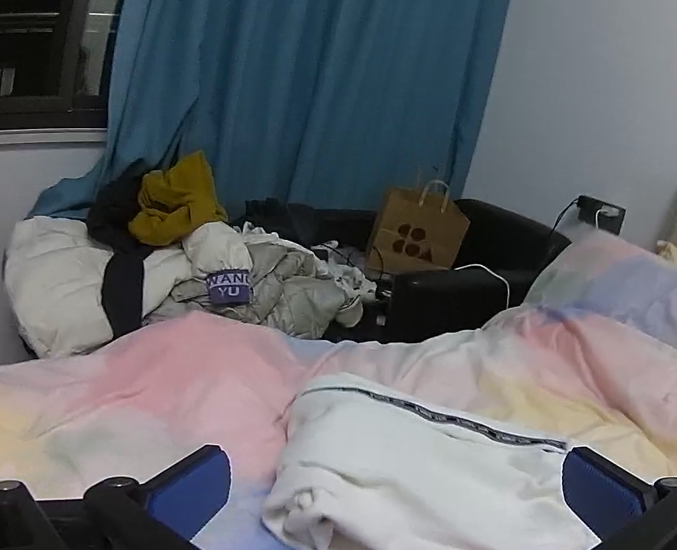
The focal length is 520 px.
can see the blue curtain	1
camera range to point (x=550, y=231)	1.76 m
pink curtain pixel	not in this picture
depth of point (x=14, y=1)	1.36 m
